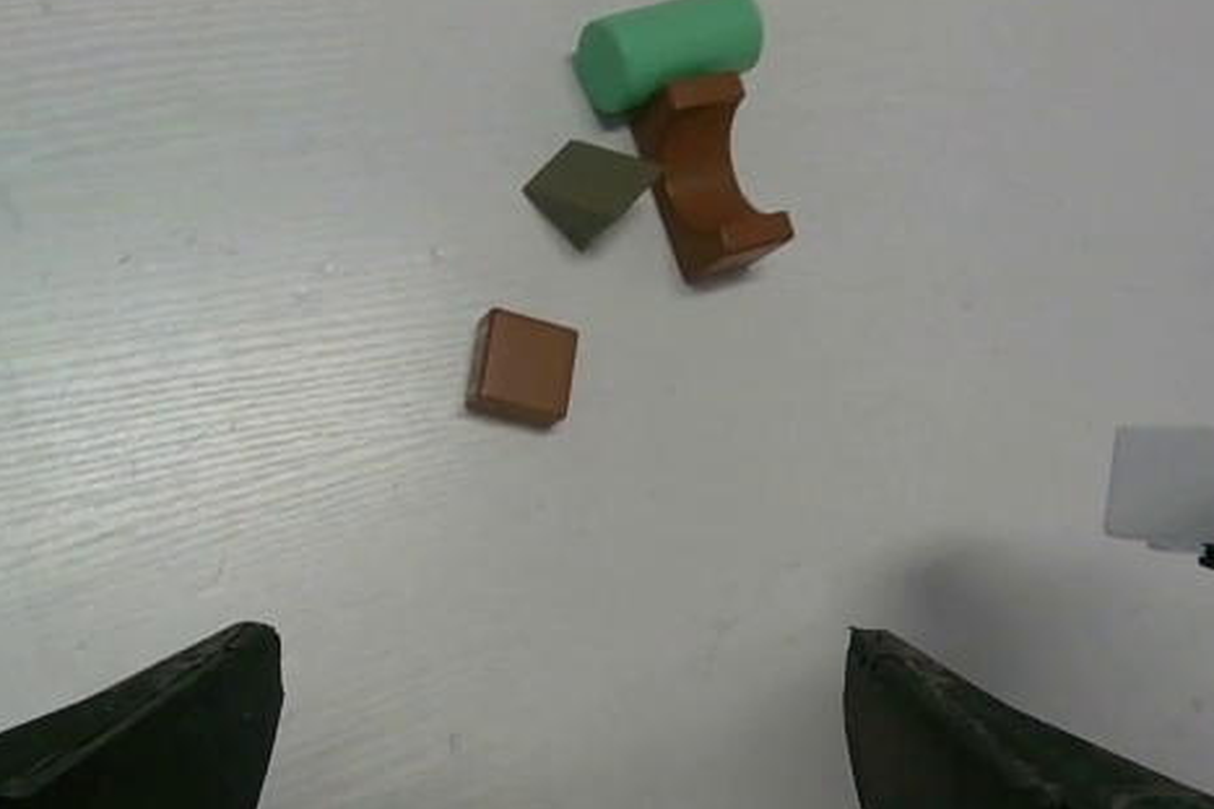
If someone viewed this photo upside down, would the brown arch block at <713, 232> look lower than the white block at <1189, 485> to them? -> yes
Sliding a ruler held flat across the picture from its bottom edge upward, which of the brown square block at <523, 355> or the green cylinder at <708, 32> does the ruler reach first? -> the brown square block
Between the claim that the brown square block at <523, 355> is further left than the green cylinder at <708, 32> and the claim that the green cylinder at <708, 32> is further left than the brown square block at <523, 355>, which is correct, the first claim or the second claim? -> the first claim
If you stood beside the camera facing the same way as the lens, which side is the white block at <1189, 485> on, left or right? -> right
